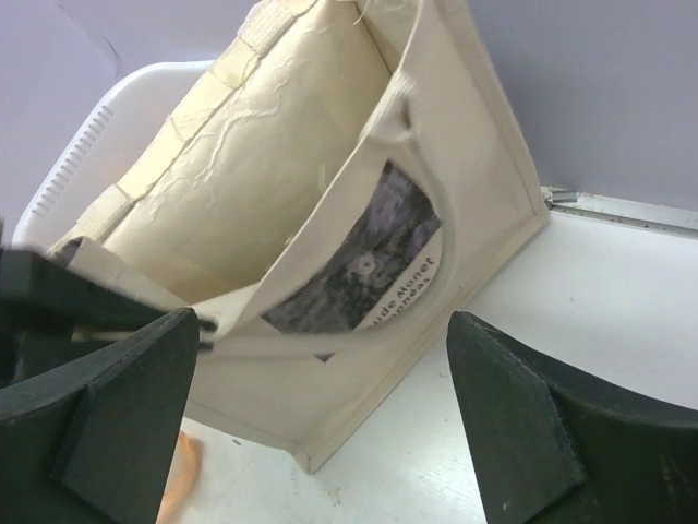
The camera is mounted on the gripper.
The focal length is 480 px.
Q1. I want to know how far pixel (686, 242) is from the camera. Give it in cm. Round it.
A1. 46 centimeters

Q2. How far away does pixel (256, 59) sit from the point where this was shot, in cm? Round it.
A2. 35 centimeters

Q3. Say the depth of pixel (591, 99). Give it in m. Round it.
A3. 0.42 meters

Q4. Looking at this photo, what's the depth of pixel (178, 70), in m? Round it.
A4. 0.64 meters

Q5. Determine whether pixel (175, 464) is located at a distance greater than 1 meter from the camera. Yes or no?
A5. no

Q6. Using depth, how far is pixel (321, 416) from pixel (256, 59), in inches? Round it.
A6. 13 inches

